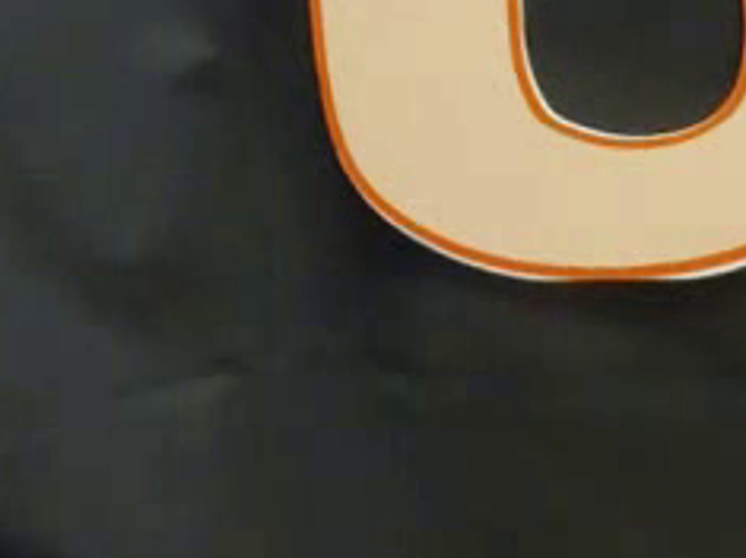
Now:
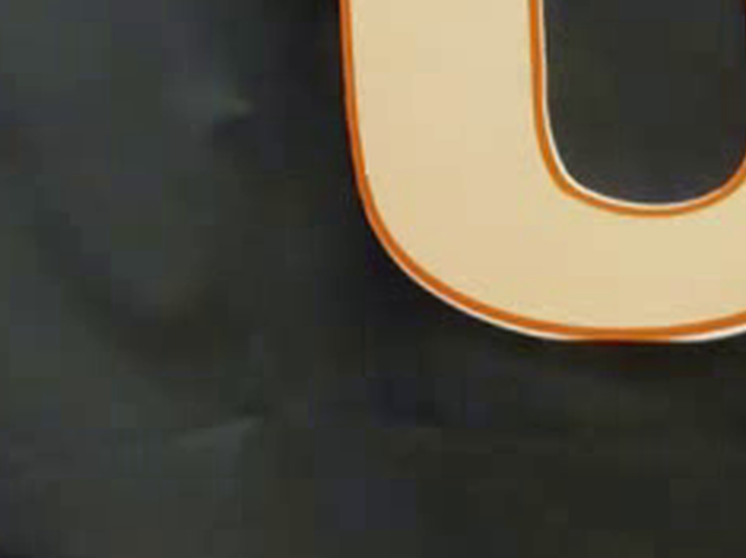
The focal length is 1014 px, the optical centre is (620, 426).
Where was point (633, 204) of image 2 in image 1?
[616, 135]
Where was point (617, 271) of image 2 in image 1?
[602, 206]
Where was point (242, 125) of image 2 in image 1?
[208, 70]
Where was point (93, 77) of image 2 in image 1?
[52, 26]
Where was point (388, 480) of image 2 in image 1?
[370, 437]
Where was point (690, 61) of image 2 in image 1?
out of view
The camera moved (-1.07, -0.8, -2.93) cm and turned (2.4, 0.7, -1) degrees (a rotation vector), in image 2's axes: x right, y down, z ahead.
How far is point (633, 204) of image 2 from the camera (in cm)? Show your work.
Match in image 1: (616, 135)
Lens distortion: too large to triangulate
Estimated depth ~ 47.5 cm
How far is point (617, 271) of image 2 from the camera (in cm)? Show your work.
Match in image 1: (602, 206)
Lens distortion: too large to triangulate
Estimated depth ~ 48.6 cm
